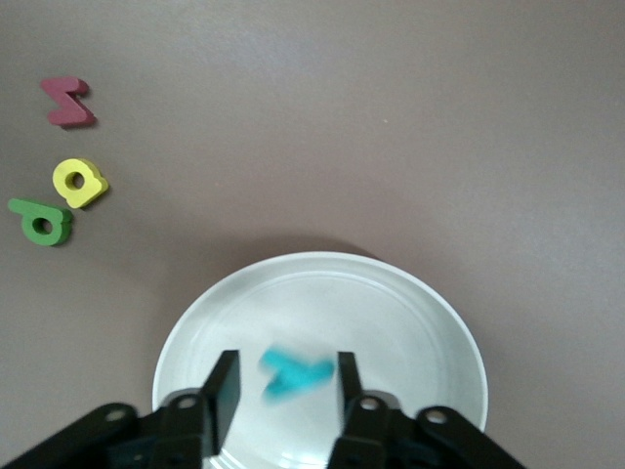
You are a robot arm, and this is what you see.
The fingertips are 76mm off the table.
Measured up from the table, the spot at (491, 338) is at 0mm.
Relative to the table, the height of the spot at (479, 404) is 30mm.
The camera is 225mm above the table.
